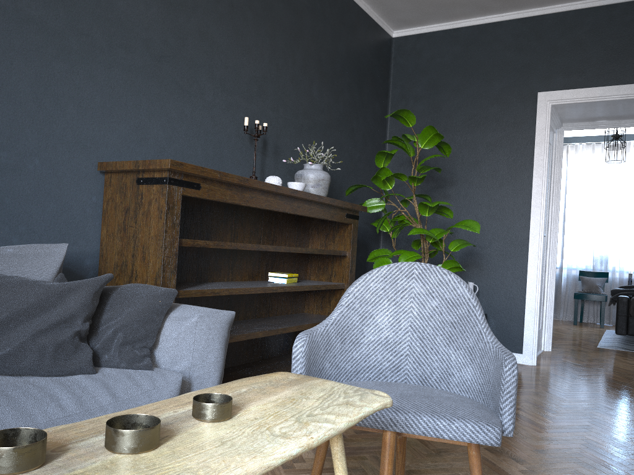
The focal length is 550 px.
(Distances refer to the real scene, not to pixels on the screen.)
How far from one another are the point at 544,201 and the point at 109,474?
4504mm

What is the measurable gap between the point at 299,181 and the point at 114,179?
1365 mm

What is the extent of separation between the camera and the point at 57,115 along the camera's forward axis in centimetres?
233

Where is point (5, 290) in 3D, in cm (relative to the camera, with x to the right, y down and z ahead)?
(-89, 13, 157)

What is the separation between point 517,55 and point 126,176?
12.1 ft

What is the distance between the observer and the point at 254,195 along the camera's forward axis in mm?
2845

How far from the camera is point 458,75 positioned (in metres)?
4.98

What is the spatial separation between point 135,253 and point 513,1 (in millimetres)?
3835

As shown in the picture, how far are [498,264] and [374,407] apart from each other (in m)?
3.99

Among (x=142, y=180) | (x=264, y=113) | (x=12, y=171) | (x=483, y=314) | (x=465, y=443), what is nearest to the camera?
(x=465, y=443)

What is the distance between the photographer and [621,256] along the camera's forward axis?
8.21 metres

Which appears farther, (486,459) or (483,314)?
(486,459)

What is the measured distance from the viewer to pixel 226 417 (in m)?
0.87

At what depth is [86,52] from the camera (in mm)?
2437

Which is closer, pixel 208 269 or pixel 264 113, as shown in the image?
pixel 208 269

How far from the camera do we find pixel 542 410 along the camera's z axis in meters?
3.13

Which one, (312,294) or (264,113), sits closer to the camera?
(264,113)

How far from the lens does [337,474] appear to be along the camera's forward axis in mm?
1020

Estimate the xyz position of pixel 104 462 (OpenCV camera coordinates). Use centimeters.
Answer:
(-26, 27, 68)

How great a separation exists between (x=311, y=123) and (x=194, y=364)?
8.64 feet

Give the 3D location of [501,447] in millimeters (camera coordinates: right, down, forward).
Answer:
(829, 903, 2462)

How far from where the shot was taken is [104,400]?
1.53m

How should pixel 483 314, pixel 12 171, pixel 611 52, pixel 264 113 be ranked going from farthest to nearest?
pixel 611 52 > pixel 264 113 > pixel 12 171 > pixel 483 314
